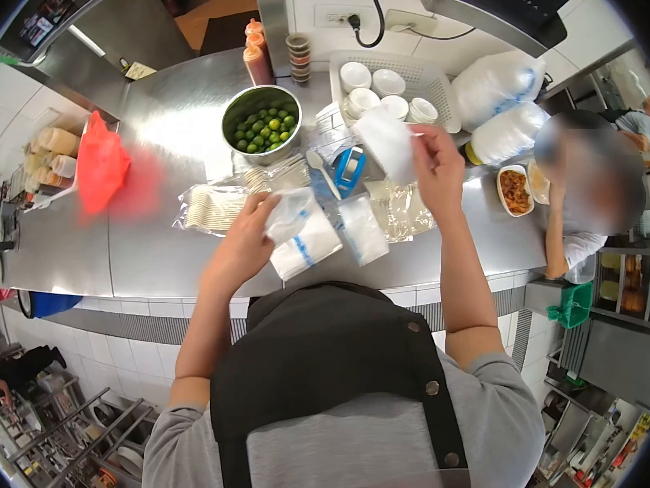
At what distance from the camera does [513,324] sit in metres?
1.585

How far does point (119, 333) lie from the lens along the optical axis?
1.353 m

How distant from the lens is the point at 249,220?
33.6cm

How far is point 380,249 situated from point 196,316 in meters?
0.407

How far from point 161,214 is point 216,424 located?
0.553 metres

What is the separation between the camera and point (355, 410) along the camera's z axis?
0.595ft

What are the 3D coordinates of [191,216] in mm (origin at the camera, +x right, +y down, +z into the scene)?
(-323, -68, 546)

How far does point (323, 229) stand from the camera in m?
0.566

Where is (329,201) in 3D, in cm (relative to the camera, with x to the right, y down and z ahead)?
(1.1, -9.8, 57.2)

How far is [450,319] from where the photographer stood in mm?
384

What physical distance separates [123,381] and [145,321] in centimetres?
73.7

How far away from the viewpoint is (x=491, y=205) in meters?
0.621

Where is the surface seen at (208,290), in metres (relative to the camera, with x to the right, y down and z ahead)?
(-0.163, 0.065, 0.321)

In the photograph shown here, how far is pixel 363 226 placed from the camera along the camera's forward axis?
56.3cm

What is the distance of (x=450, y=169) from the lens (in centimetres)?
28.2

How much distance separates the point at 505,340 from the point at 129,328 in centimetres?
299.2

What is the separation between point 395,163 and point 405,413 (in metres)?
0.313

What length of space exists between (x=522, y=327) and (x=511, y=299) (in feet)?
1.123
